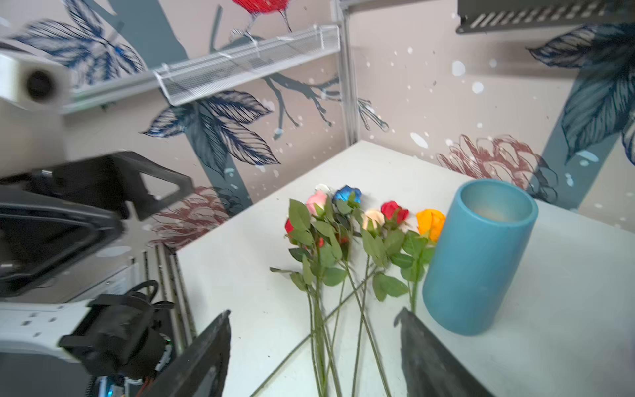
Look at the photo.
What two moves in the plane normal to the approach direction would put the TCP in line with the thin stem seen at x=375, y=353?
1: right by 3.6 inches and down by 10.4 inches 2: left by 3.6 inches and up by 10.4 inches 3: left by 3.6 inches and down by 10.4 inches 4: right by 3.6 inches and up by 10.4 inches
1: right by 3.6 inches and down by 10.4 inches
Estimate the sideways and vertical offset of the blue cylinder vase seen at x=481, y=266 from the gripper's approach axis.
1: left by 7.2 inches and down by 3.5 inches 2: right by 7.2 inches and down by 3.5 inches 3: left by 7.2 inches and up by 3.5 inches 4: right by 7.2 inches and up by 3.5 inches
2: right by 7.2 inches and down by 3.5 inches
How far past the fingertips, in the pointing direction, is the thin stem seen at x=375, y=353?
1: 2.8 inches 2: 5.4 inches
2: 5.4 inches
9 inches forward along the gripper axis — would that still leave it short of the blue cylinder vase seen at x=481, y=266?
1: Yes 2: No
2: No
